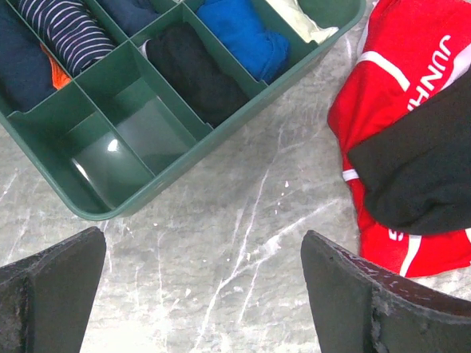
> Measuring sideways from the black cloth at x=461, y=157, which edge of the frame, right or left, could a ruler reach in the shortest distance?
Right
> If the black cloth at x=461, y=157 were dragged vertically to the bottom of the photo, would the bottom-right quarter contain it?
Yes
